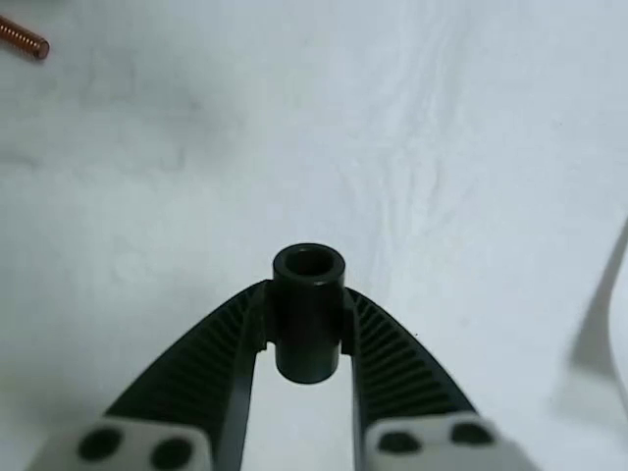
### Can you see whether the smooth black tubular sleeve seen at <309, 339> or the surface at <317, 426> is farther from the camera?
I'd go with the surface at <317, 426>.

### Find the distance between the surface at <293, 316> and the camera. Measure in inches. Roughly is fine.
Roughly 5 inches from the viewpoint.

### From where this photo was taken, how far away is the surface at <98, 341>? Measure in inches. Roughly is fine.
Maybe 9 inches.

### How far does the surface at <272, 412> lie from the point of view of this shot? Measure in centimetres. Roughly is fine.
Roughly 24 centimetres from the viewpoint.

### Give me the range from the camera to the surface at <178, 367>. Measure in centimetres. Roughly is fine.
Maybe 10 centimetres.

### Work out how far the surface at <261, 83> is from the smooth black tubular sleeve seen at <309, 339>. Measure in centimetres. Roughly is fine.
About 12 centimetres.

